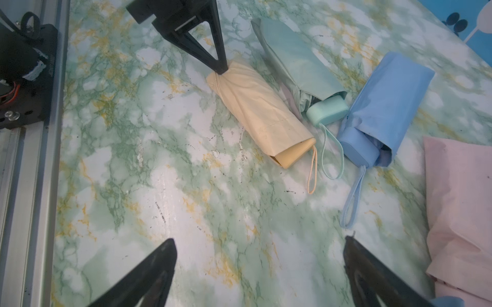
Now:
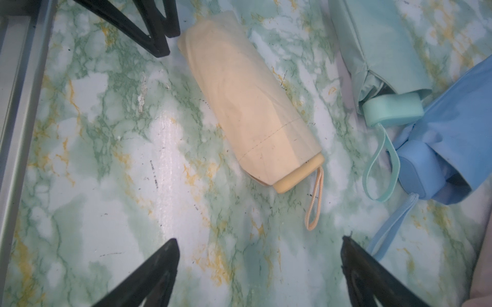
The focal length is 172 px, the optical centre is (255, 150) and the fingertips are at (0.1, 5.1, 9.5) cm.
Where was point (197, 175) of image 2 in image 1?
[195, 202]
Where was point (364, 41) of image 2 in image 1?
[291, 72]
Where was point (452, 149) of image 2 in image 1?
[370, 125]
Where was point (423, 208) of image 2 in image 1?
[375, 175]
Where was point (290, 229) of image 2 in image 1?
[277, 222]
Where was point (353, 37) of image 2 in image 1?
[284, 71]
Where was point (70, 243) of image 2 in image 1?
[99, 290]
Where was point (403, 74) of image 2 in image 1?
[322, 86]
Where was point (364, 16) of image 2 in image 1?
[287, 56]
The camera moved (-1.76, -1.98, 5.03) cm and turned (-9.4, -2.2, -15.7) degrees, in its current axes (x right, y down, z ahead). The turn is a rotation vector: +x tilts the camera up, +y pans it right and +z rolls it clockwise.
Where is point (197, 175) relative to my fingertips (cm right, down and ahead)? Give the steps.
Match in image 1: (195, 202)
Lens distortion: small, but non-square pixels can throw off triangulation
Depth by eye ≈ 17.3 cm
Right of the camera = (x − centre x) × depth ÷ focal length = (197 − 255) × 17.3 ÷ 172 = -5.8 cm
Down from the camera = (y − centre y) × depth ÷ focal length = (175 − 150) × 17.3 ÷ 172 = 2.5 cm
Offset = (right, down, depth) − fingertips = (-5.8, 2.5, 17.3) − (0.1, 5.1, 9.5) = (-5.9, -2.6, 7.8) cm
Is that point where the fingertips would close? no
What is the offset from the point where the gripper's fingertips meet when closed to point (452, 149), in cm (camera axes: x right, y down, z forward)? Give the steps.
Match in image 1: (370, 125)
Lens distortion: small
Without the rotation = (370, 125) rotated by (9.4, 2.2, 15.7) degrees = (389, 130)
Parallax in x = 389 − 452 = -63 px
Pixels from centre = 389 − 255 = 134 px
Depth = (focal length × move right − pixels from centre × move ahead) ÷ parallax = (172 × (-1.76) − 134 × 5.03) ÷ (-63) = (-302.72 − 674.02) ÷ (-63) = -976.74 ÷ (-63) = 15.5 cm
Right of the camera = (x − centre x) × depth ÷ focal length = (452 − 255) × 15.5 ÷ 172 = 17.8 cm
Down from the camera = (y − centre y) × depth ÷ focal length = (149 − 150) × 15.5 ÷ 172 = -0.1 cm
Offset = (right, down, depth) − fingertips = (17.8, -0.1, 15.5) − (0.1, 5.1, 9.5) = (17.7, -5.2, 6.0) cm
Is that point where the fingertips would close? no
